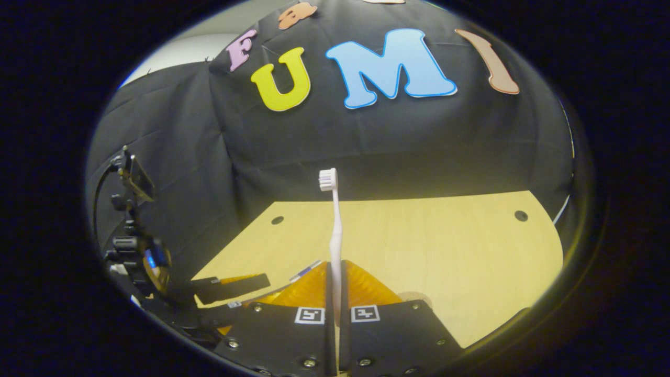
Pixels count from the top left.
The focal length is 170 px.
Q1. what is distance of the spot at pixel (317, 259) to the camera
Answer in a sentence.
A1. It's about 38.9 cm away.

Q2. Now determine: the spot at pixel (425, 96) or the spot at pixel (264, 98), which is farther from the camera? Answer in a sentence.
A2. The spot at pixel (264, 98) is further away.

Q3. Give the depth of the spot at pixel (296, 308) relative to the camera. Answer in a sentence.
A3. I'd say 6.6 cm.

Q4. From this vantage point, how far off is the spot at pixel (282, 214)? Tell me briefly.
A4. Estimated at 67.7 cm.

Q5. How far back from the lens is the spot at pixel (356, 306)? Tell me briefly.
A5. Estimated at 7.4 cm.

